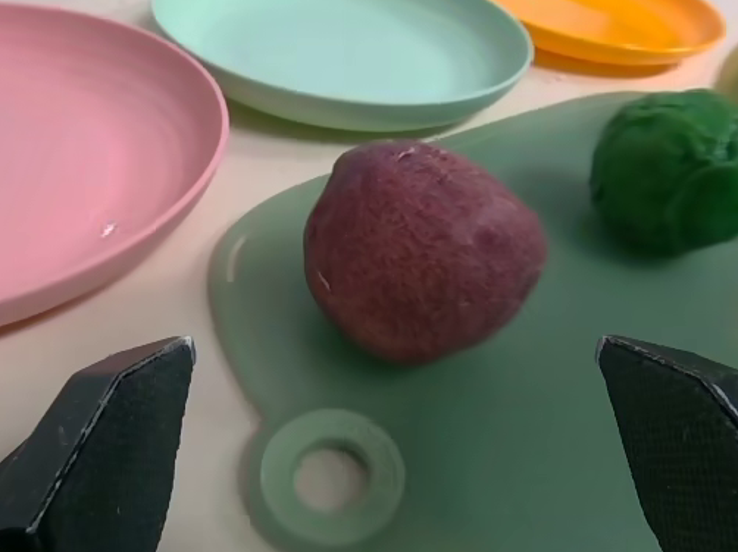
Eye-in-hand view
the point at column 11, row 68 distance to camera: 0.253 m
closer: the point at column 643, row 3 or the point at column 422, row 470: the point at column 422, row 470
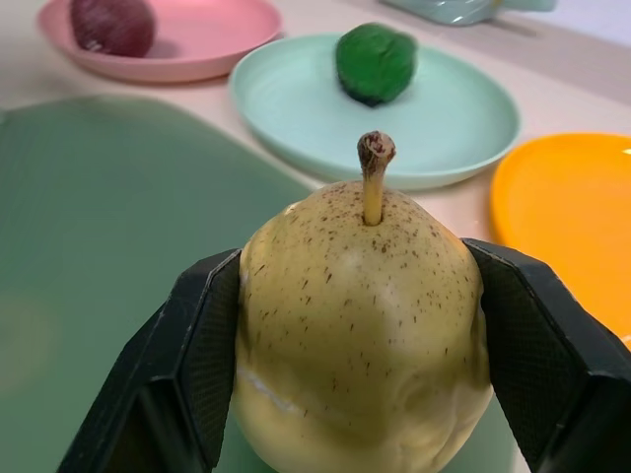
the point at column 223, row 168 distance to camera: 0.226 m
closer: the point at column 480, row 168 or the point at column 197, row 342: the point at column 197, row 342
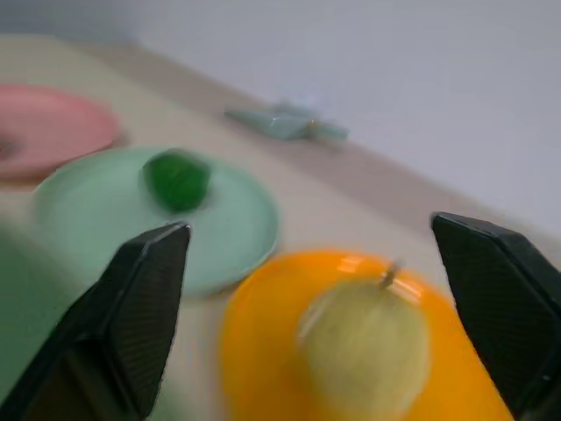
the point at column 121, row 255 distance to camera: 0.071 m
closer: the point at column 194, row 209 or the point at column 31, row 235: the point at column 31, row 235
